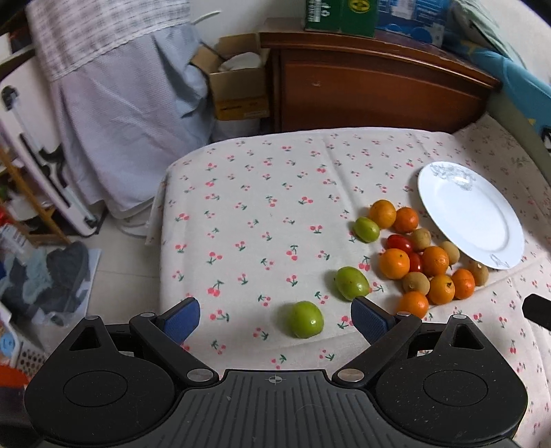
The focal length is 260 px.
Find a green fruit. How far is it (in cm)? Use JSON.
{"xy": [351, 282], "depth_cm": 22.7}
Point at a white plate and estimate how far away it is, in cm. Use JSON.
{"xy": [475, 216], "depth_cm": 29.8}
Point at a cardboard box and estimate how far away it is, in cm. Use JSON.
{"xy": [240, 95], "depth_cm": 52.6}
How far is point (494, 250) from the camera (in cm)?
26.0
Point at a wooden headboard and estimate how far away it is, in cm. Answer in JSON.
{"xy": [328, 80], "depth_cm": 38.4}
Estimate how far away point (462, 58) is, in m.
0.362
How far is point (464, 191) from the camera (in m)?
0.328
